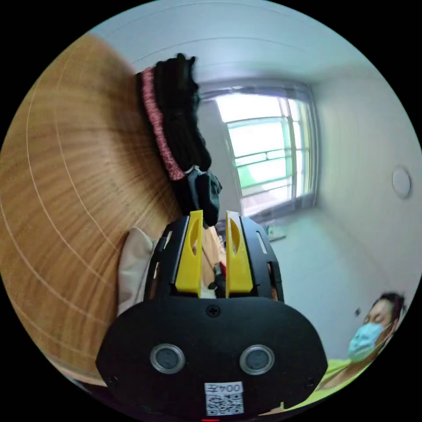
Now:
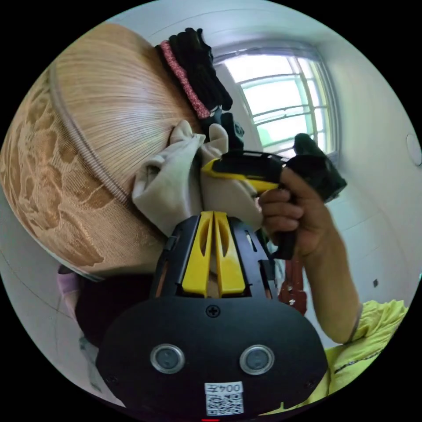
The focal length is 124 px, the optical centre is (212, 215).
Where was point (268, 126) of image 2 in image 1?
[249, 168]
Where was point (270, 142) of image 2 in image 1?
[249, 184]
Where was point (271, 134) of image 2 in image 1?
[251, 175]
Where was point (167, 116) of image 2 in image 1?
[115, 222]
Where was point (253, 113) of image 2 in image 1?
[235, 155]
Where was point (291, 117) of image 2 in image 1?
[272, 160]
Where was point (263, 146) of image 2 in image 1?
[242, 187]
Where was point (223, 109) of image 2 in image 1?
[199, 169]
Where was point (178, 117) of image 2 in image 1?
[135, 204]
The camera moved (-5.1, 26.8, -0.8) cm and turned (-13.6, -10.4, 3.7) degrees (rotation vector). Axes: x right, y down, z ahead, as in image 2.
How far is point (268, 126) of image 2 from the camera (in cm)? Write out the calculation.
Same point in image 1: (249, 168)
Lens distortion: too large to triangulate
Estimated depth ≈ 234.1 cm
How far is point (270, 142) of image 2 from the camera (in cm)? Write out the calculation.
Same point in image 1: (249, 184)
Lens distortion: too large to triangulate
Estimated depth ≈ 263.6 cm
